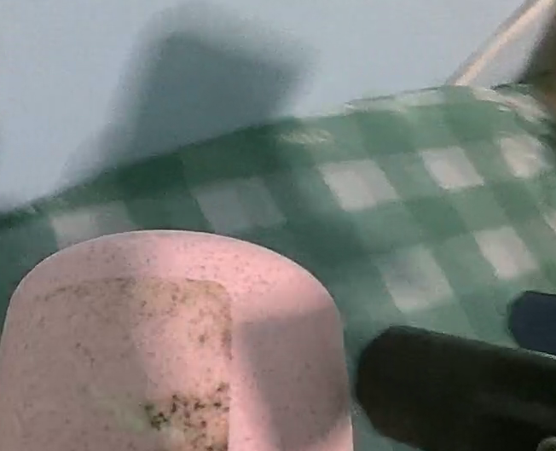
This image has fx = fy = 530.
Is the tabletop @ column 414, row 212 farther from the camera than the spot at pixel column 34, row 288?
Yes
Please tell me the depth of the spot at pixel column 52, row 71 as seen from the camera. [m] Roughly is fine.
0.17 m
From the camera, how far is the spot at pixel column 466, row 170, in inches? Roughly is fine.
12 in
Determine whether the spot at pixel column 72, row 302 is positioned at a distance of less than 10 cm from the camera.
Yes
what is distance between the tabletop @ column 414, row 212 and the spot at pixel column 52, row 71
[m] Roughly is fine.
0.19 m
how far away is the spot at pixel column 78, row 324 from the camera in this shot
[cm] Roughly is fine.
7 cm
